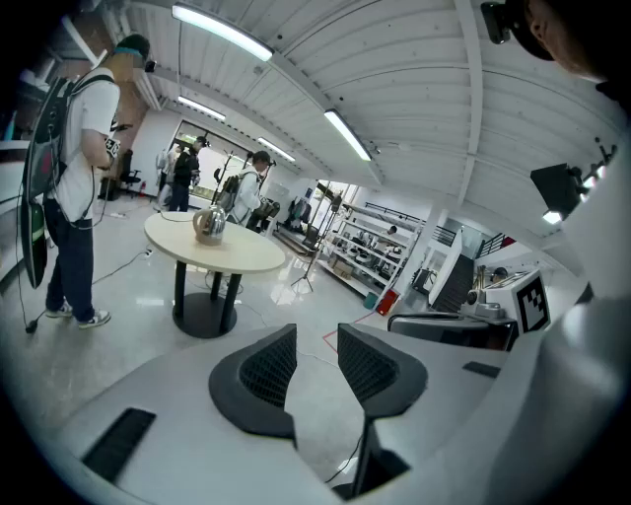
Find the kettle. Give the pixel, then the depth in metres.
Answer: (208, 226), 0.70 m
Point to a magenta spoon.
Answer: I don't see any magenta spoon in this image.
